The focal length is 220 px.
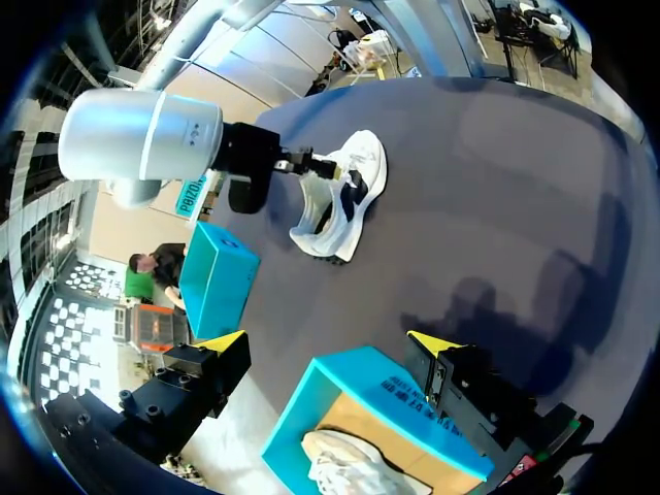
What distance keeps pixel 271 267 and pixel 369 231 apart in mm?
305

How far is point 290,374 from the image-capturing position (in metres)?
0.46

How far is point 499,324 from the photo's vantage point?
230 mm

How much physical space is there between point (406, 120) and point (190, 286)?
98.2 centimetres

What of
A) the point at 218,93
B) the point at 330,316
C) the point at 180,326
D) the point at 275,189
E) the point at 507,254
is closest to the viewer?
the point at 507,254

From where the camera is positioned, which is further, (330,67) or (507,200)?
(330,67)

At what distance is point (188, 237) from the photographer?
2.33m

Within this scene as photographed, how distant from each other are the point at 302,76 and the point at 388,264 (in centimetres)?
273.7

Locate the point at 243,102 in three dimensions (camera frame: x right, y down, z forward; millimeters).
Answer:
(-881, -1572, 1760)

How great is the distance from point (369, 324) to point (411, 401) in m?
0.17

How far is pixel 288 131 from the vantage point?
72.5 centimetres

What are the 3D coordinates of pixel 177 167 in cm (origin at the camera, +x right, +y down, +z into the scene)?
(-15.2, -8.6, 16.9)

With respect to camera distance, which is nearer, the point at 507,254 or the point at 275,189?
the point at 507,254

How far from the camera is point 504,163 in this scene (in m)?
0.26

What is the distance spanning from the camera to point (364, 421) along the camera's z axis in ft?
1.02

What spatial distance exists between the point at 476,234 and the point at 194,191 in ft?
6.53

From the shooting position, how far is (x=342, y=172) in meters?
0.37

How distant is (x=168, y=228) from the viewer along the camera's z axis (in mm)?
2093

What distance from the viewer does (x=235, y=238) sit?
2.495ft

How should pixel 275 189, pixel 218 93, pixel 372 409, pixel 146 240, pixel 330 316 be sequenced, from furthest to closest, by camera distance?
pixel 146 240, pixel 218 93, pixel 275 189, pixel 330 316, pixel 372 409

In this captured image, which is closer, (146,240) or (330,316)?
(330,316)

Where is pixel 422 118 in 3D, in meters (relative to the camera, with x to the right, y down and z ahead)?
(0.207, -0.297, 0.381)

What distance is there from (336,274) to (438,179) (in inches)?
10.69
